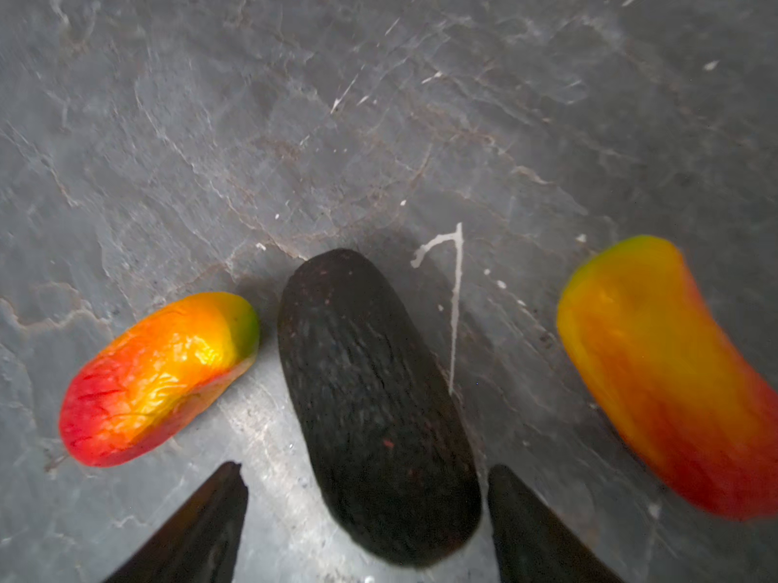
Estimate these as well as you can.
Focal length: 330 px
fingertip-to-dark oval fruit at 374,394 distance (m): 0.028
